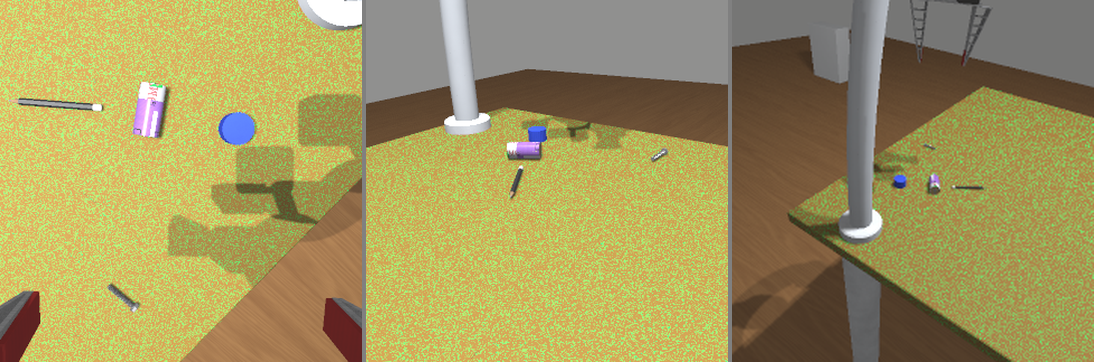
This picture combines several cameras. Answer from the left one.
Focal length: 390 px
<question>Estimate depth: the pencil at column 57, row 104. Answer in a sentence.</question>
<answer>I'd estimate 38.3 cm.</answer>
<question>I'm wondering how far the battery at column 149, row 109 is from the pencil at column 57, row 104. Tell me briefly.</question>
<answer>9.3 cm or so.</answer>
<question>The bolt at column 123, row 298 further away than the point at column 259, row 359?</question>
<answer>no</answer>
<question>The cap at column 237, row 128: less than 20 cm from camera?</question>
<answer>no</answer>
